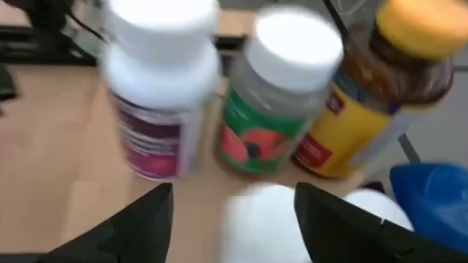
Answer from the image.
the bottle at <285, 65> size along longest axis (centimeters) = 11.2
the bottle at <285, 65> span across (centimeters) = 5.6
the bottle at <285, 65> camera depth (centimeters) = 14.6
